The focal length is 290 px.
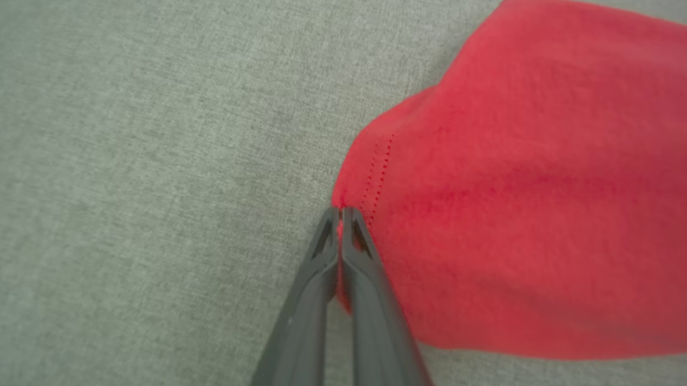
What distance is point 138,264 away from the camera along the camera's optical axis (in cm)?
9.1

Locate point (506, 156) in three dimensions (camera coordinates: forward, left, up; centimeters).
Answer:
(9.4, -5.4, 1.2)

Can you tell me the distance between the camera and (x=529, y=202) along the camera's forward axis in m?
0.095

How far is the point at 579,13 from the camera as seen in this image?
10.5 centimetres

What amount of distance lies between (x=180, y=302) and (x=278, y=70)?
0.296 feet

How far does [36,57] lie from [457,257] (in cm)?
18.3

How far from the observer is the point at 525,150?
0.095m

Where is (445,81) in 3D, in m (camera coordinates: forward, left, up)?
(0.101, -0.037, 0.040)

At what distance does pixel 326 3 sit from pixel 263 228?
100 mm

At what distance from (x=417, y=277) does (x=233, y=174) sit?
0.072m

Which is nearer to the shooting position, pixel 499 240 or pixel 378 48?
pixel 499 240

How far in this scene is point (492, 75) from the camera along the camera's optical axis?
100mm

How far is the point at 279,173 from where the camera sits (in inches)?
3.94

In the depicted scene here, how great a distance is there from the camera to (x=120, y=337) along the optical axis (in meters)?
0.087

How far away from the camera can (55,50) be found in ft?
0.354

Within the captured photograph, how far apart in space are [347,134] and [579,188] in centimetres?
8.1

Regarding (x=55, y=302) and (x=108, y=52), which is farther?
(x=108, y=52)

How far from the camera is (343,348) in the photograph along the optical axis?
0.091 metres

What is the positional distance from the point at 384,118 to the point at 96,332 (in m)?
0.121

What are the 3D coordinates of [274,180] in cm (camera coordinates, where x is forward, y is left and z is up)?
(9.9, 2.4, 0.4)

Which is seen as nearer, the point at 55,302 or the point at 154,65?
the point at 55,302
